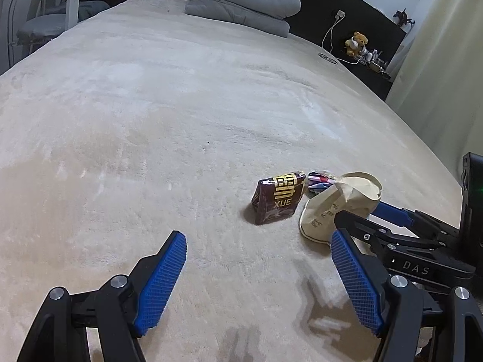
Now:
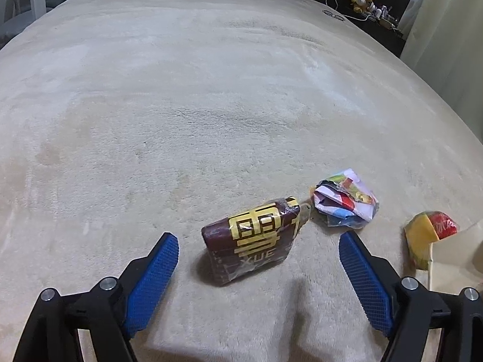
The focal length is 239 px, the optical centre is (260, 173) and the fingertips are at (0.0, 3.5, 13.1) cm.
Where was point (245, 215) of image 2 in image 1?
[280, 176]
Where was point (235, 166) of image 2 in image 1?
[262, 163]
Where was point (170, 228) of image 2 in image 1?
[227, 191]
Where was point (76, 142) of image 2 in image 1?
[159, 133]
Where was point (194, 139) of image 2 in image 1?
[237, 145]
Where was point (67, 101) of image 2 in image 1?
[145, 106]
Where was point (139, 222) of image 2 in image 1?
[208, 186]
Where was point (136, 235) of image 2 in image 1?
[206, 192]
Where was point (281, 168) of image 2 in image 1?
[287, 168]
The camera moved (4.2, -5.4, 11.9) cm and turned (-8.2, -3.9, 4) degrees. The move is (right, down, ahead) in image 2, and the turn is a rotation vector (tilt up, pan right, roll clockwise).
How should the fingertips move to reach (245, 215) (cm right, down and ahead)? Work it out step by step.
In image 1: (280, 176)
Lens distortion: small
Corrected for the turn = (280, 176) rotated by (8.2, 3.9, -4) degrees = (296, 140)
Parallax in y = 140 - 215 = -75 px
Pixels from centre = 140 - 173 = -33 px
Depth = (focal length * move down - pixels from centre * move ahead) / parallax = (239 * (-5.4) - (-33) * 11.9) / (-75) = (-1290.6 - (-392.7)) / (-75) = -897.9 / (-75) = 12.0 cm
Right of the camera = (x - centre x) * depth / focal length = (245 - 260) * 12.0 / 239 = -0.8 cm
Down from the camera = (y - centre y) * depth / focal length = (215 - 173) * 12.0 / 239 = 2.1 cm
Offset = (right, down, depth) - fingertips = (-0.8, 2.1, 12.0) - (0.0, 3.5, 13.1) = (-0.8, -1.4, -1.1) cm
Would closing now pinch that exact spot? maybe
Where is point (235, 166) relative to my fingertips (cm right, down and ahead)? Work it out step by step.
In image 1: (262, 163)
Lens distortion: small
Corrected for the turn = (262, 163) rotated by (8.2, 3.9, -4) degrees = (277, 128)
Parallax in x = 277 - 235 = 42 px
Pixels from centre = 277 - 260 = 17 px
Depth = (focal length * move right - pixels from centre * move ahead) / parallax = (239 * 4.2 - 17 * 11.9) / 42 = (1003.8 - 202.3) / 42 = 801.5 / 42 = 19.1 cm
Right of the camera = (x - centre x) * depth / focal length = (235 - 260) * 19.1 / 239 = -2.0 cm
Down from the camera = (y - centre y) * depth / focal length = (166 - 173) * 19.1 / 239 = -0.6 cm
Offset = (right, down, depth) - fingertips = (-2.0, -0.6, 19.1) - (0.0, 3.5, 13.1) = (-2.0, -4.1, 6.0) cm
Would closing now pinch that exact spot? no
